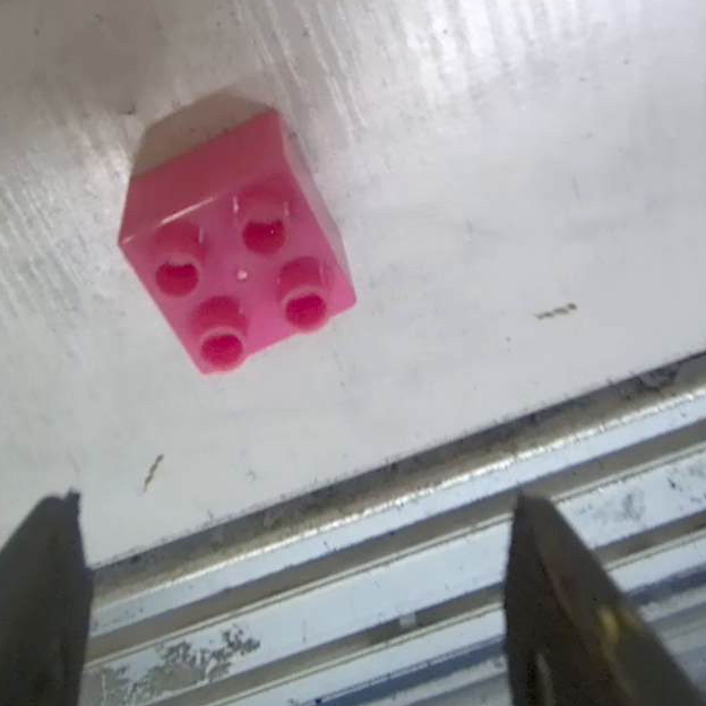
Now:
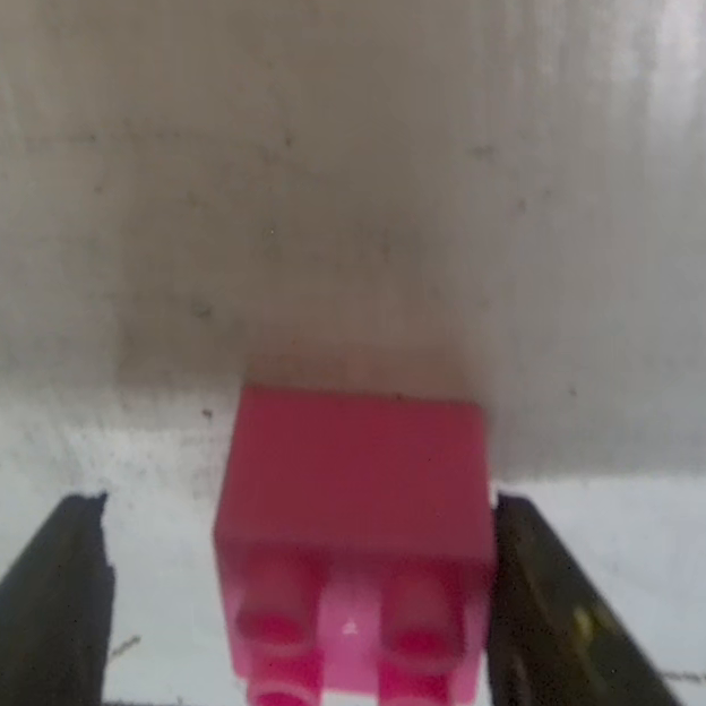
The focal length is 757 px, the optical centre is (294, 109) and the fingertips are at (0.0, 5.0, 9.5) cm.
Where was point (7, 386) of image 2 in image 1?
[7, 231]
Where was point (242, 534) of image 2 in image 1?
[145, 230]
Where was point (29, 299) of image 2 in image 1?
[8, 144]
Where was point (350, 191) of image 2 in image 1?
out of view
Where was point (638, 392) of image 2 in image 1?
[425, 68]
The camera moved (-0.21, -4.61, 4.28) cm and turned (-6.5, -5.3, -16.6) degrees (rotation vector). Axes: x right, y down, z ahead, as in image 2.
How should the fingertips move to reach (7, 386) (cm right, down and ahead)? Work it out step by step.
In image 1: (7, 231)
Lens distortion: small
Corrected for the turn = (7, 231) rotated by (6.5, 5.3, 16.6) degrees = (75, 69)
Shift in y = 69 - 386 = -317 px
Pixels from centre = 69 - 109 = -40 px
Depth = (focal length × move down - pixels from centre × move ahead) / shift = (757 × (-4.61) - (-40) × 4.28) / (-317) = (-3489.77 - (-171.2)) / (-317) = -3318.57 / (-317) = 10.5 cm
Right of the camera ≈ -4.0 cm
Down from the camera ≈ 3.6 cm
From the fingertips = (right, down, depth) - fingertips = (-4.0, 3.6, 10.5) - (0.0, 5.0, 9.5) = (-4.0, -1.4, 1.0) cm
Between the fingers? no
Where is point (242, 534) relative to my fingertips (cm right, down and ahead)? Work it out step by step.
In image 1: (145, 230)
Lens distortion: small
Corrected for the turn = (145, 230) rotated by (6.5, 5.3, 16.6) degrees = (201, 107)
Shift in y = 107 - 534 = -427 px
Pixels from centre = 107 - 109 = -2 px
Depth = (focal length × move down - pixels from centre × move ahead) / shift = (757 × (-4.61) - (-2) × 4.28) / (-427) = (-3489.77 - (-8.56)) / (-427) = -3481.21 / (-427) = 8.2 cm
Right of the camera ≈ -0.6 cm
Down from the camera ≈ 4.3 cm
From the fingertips = (right, down, depth) - fingertips = (-0.6, 4.3, 8.2) - (0.0, 5.0, 9.5) = (-0.6, -0.7, -1.3) cm
Between the fingers? maybe
